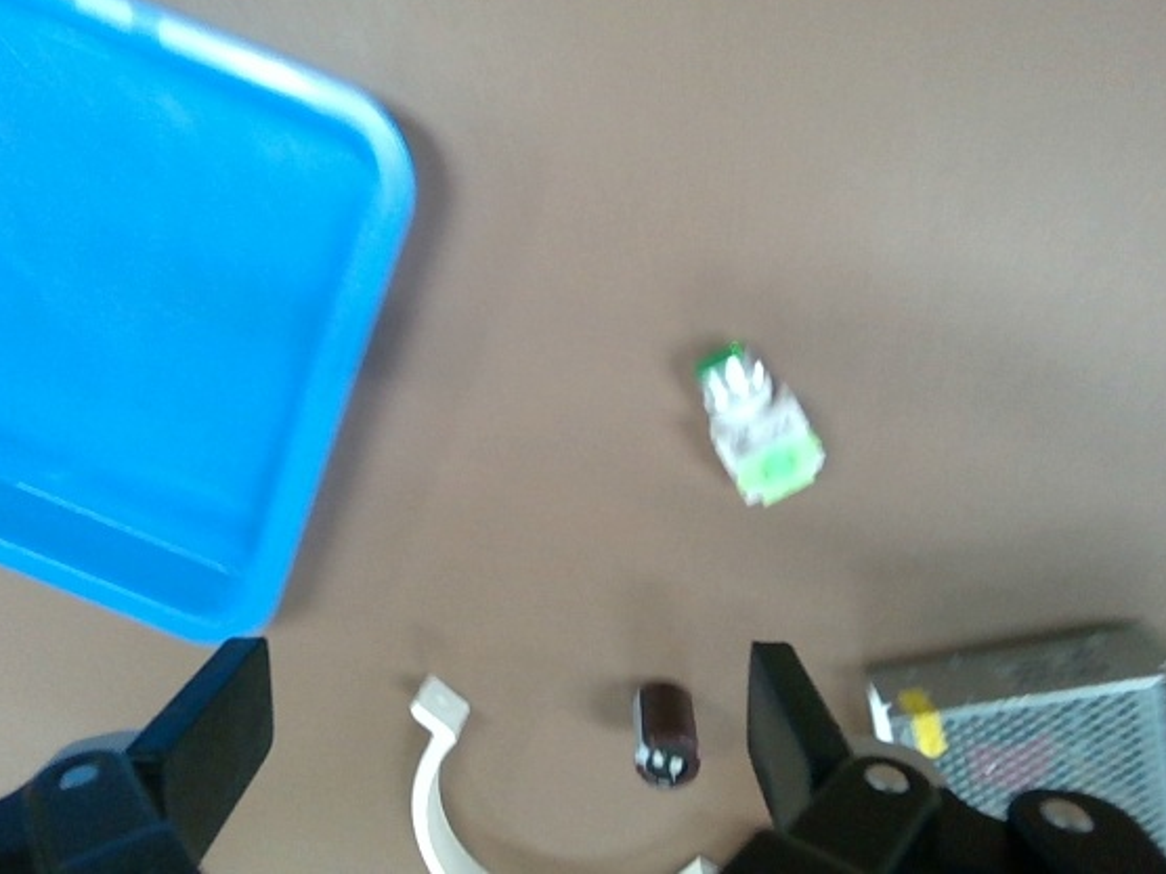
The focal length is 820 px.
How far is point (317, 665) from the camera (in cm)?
41.2
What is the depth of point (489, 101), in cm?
34.1
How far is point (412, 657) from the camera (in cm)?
40.8
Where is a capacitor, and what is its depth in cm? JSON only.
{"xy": [663, 705], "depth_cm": 38.6}
